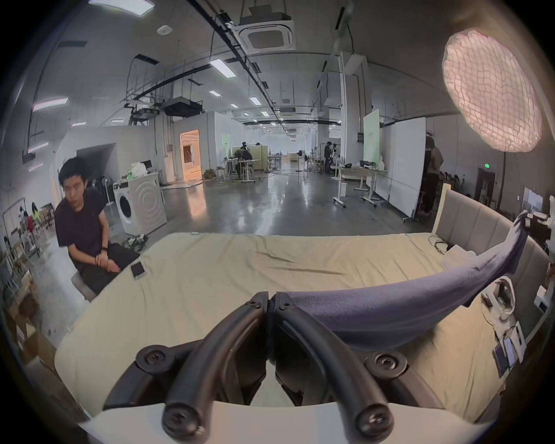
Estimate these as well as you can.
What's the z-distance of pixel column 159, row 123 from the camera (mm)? It's about 5023 mm away.
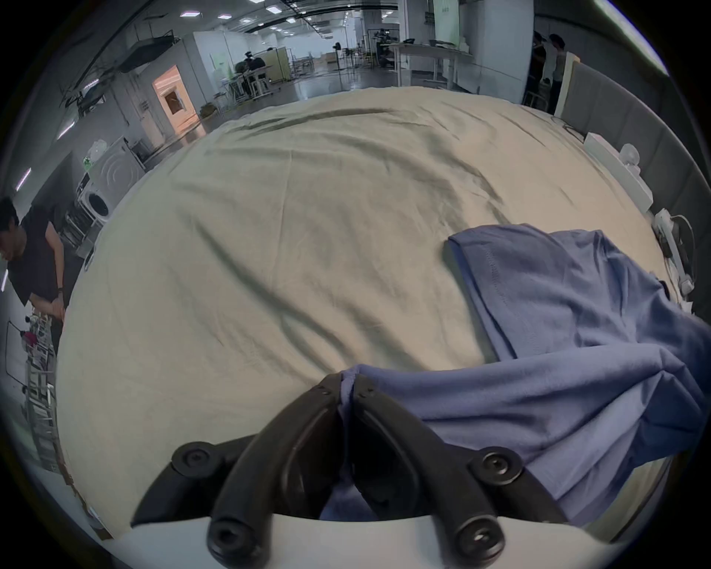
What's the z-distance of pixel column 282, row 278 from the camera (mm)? It's about 146 mm away.
